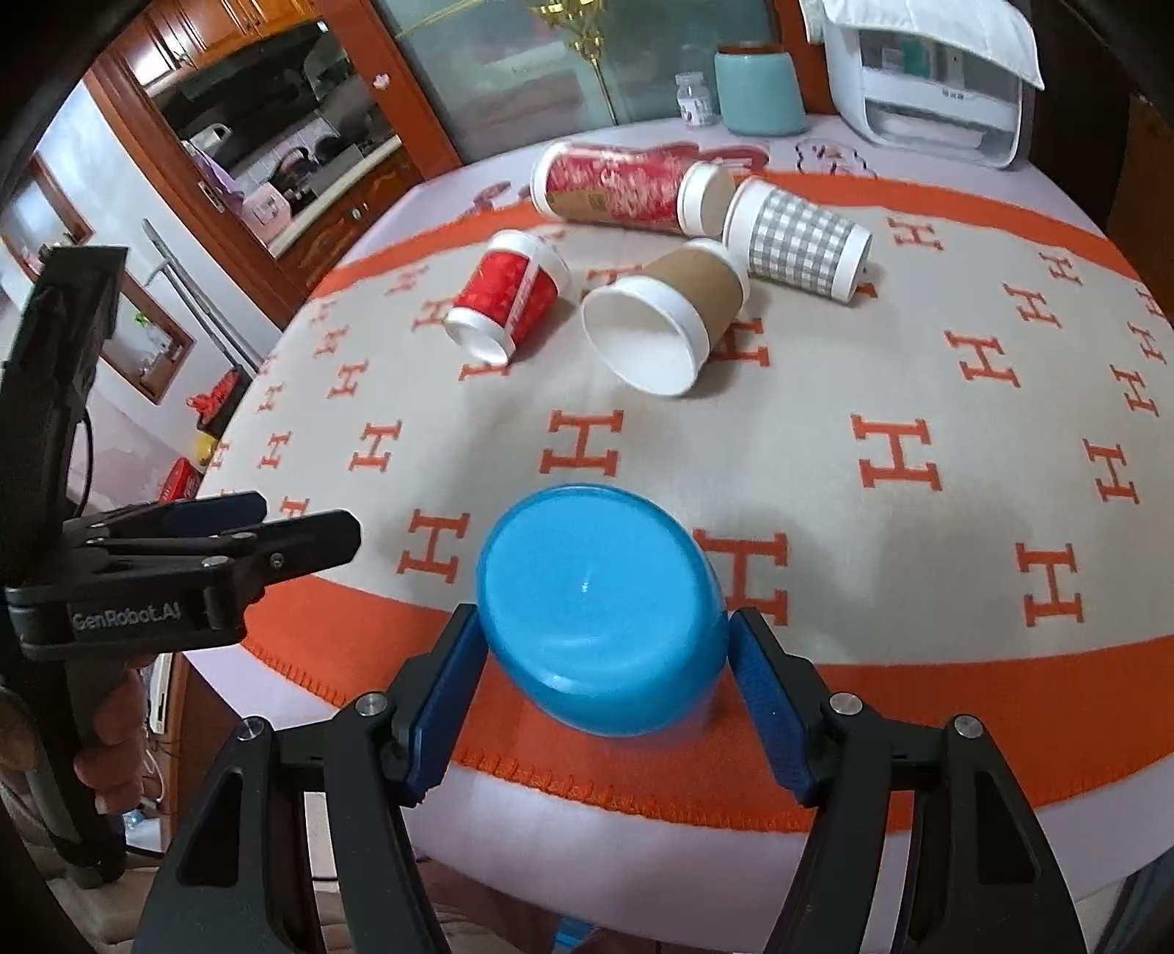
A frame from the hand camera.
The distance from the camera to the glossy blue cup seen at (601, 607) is ninety-eight millimetres.
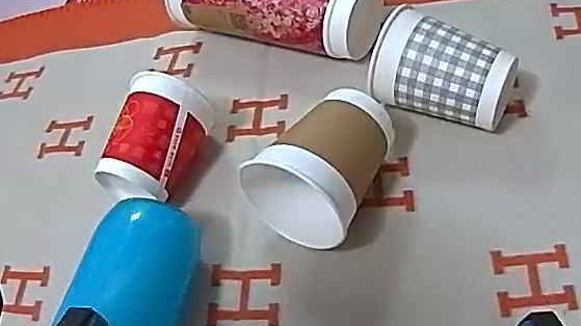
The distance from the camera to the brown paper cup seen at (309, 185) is three hundred fifty-nine millimetres.
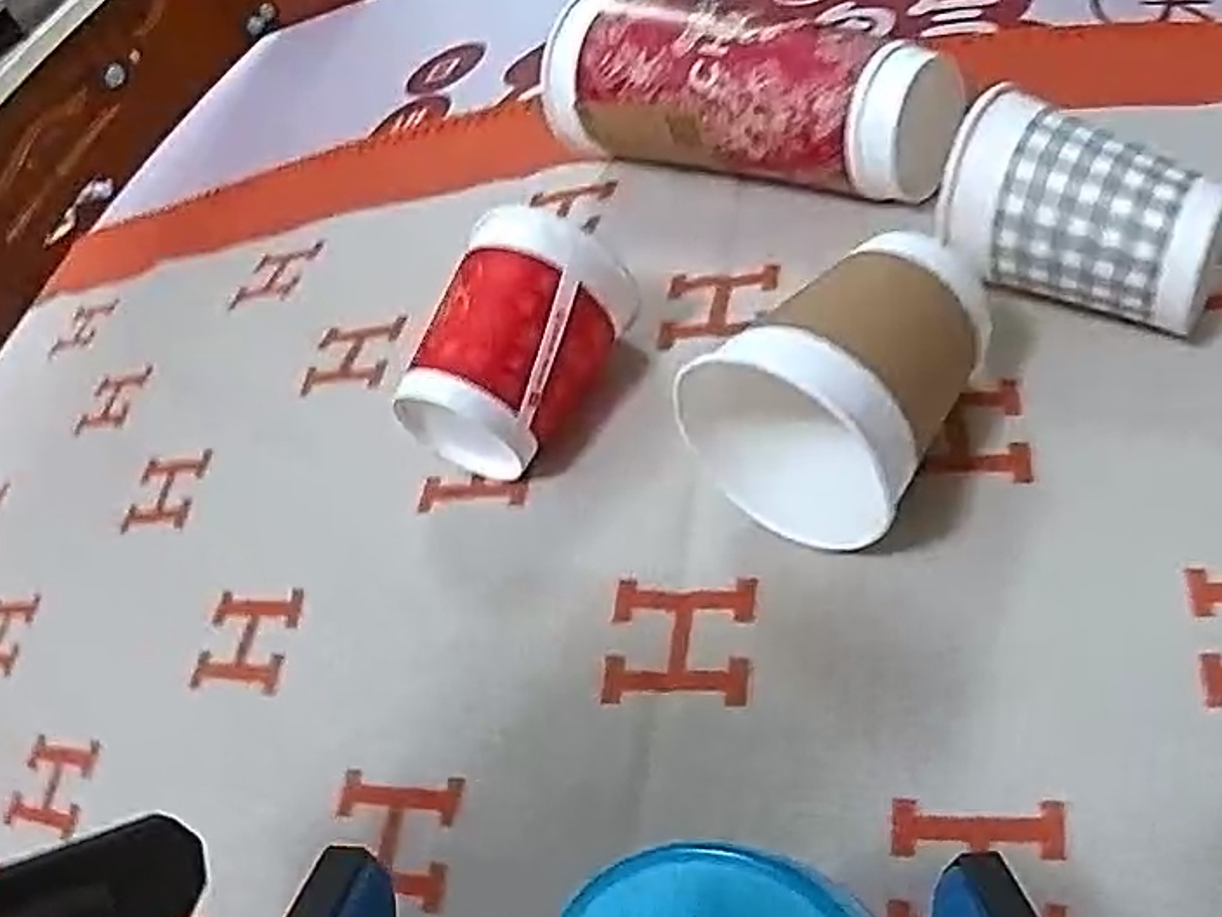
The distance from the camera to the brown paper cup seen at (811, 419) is three hundred three millimetres.
